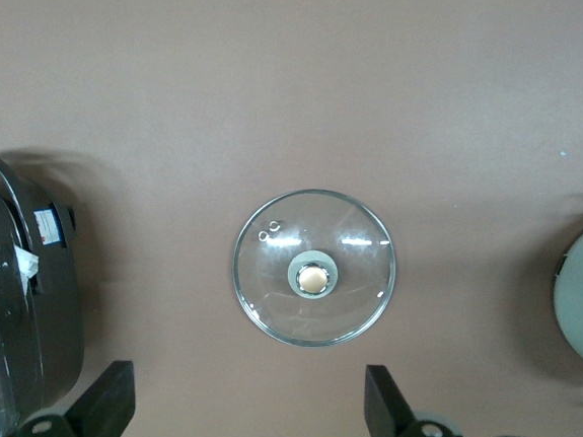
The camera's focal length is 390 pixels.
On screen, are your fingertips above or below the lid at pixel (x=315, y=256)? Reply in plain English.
The fingertips appear below the lid at pixel (x=315, y=256) in the 2D image.
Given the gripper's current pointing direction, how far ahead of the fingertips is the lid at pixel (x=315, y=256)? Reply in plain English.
Roughly 15.3 inches ahead of the tips.
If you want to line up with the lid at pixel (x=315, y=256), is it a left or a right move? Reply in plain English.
That's right.
